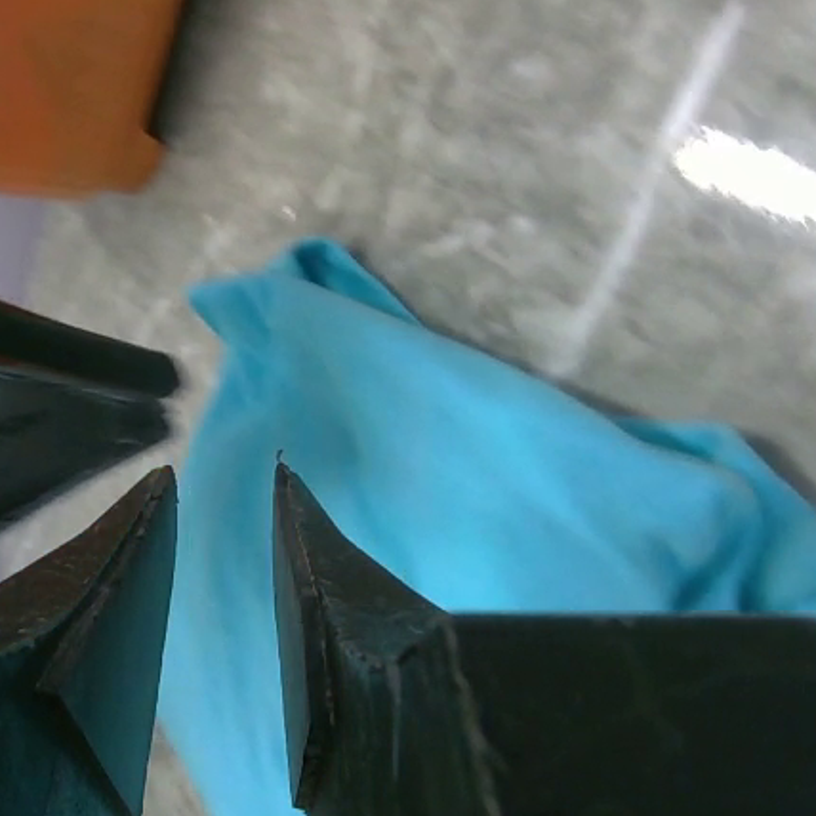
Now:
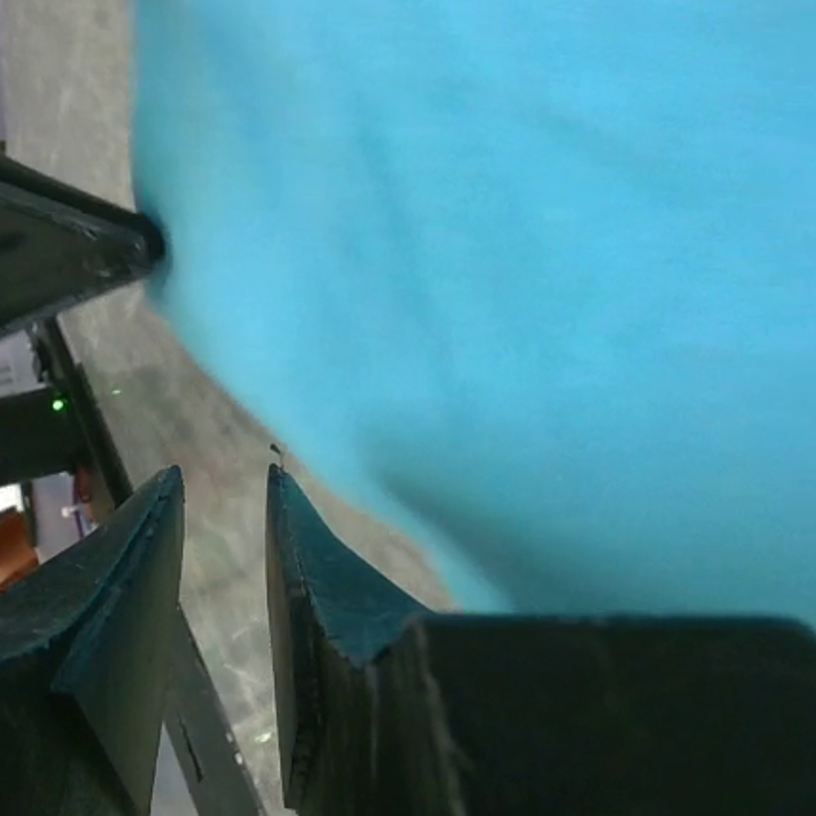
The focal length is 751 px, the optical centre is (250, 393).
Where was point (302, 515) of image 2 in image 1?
on the gripper
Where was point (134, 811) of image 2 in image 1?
on the gripper
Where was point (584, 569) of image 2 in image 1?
out of view
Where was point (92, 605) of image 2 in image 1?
on the gripper
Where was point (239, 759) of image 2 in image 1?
out of view
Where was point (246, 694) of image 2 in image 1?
out of view
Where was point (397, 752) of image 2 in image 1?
on the gripper
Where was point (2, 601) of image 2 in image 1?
on the gripper
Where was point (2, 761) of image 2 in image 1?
on the gripper
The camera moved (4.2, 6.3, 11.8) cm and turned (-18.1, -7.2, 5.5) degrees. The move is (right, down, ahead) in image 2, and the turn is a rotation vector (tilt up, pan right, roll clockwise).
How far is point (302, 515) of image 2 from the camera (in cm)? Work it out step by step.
Same point in image 1: it moves with the camera, so can't triangulate
Estimated depth ≈ 11.4 cm
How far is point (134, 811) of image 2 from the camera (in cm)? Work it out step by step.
Same point in image 1: it moves with the camera, so can't triangulate
Estimated depth ≈ 10.7 cm
